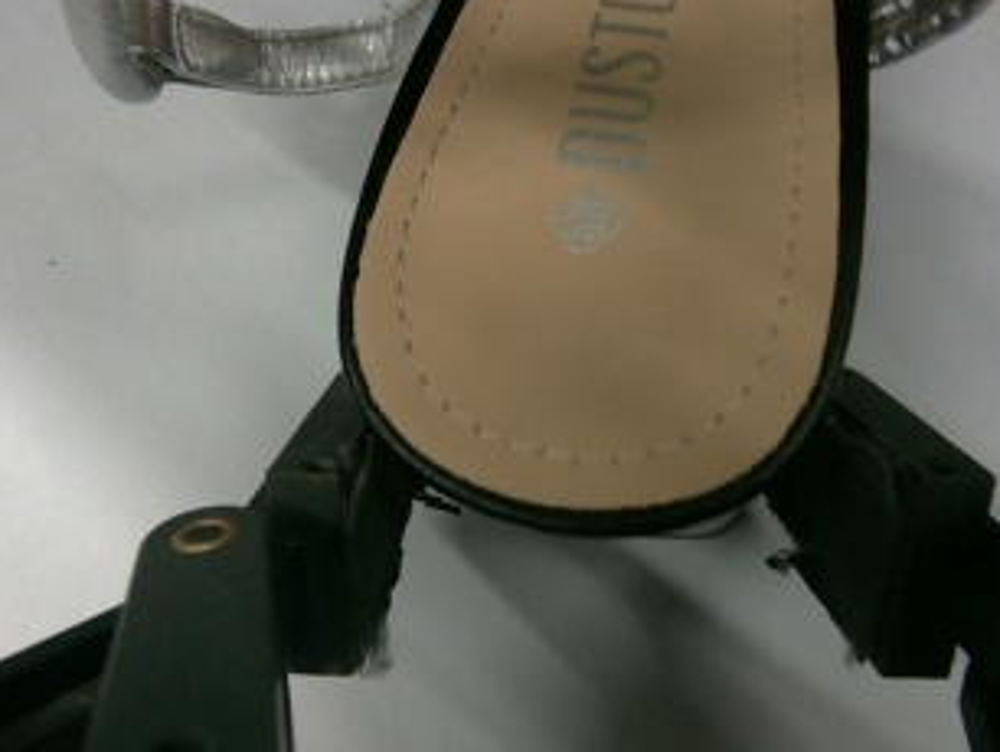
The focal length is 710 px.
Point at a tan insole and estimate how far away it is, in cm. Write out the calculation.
Location: (599, 279)
Edge pixels: (367, 238), (838, 238)
Apparent span = 838 - 367 = 471 px
True span: about 4.9 cm
Depth = focal length * true span / apparent span = 710 * 4.9 / 471 = 7.4 cm
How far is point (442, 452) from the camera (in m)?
0.064
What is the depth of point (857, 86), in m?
0.076
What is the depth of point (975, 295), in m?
0.123
